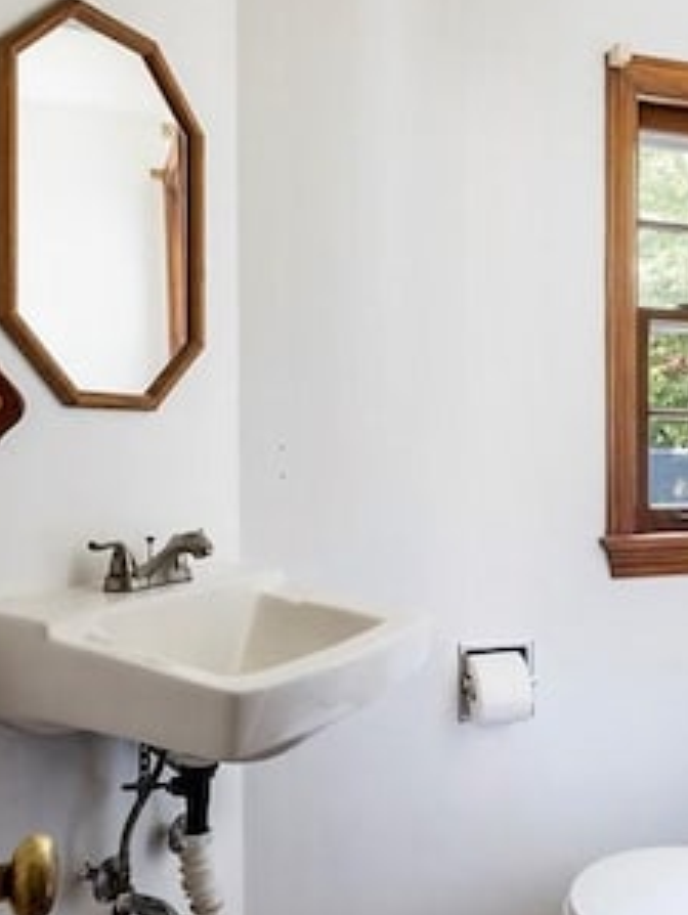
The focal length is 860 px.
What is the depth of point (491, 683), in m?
1.793
